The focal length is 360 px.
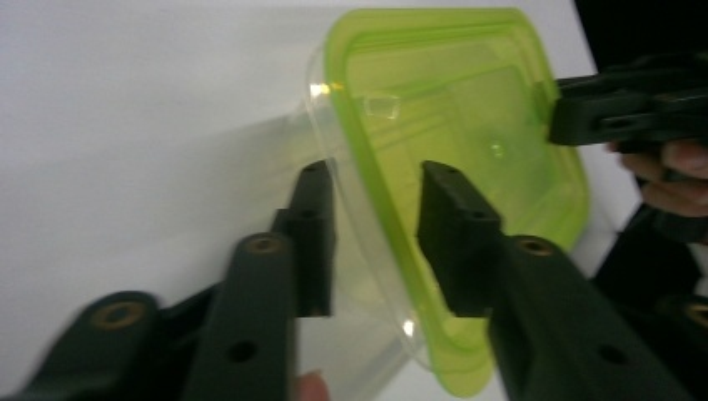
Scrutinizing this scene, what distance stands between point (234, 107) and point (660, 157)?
9.00 inches

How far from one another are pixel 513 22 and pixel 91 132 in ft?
0.588

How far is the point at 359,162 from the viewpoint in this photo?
8.7 cm

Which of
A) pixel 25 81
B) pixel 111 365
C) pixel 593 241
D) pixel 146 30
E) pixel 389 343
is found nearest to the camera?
pixel 111 365

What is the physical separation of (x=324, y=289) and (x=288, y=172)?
0.064 m

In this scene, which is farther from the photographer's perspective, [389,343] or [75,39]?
[389,343]

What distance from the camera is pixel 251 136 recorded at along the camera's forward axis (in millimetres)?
128

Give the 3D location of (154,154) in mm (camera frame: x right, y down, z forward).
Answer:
(-59, -13, 106)

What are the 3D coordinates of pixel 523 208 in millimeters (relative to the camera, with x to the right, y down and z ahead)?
(86, 4, 180)

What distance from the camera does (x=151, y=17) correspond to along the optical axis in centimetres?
11.3

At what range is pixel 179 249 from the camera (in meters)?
0.106

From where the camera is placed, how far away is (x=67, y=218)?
3.56 inches

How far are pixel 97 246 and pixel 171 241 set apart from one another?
0.058 feet

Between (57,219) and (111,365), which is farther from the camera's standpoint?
(57,219)

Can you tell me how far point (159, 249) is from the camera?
0.102 m

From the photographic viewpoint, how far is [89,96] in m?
0.098

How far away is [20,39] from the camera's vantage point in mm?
92

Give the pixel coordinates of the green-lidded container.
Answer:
(468,157)
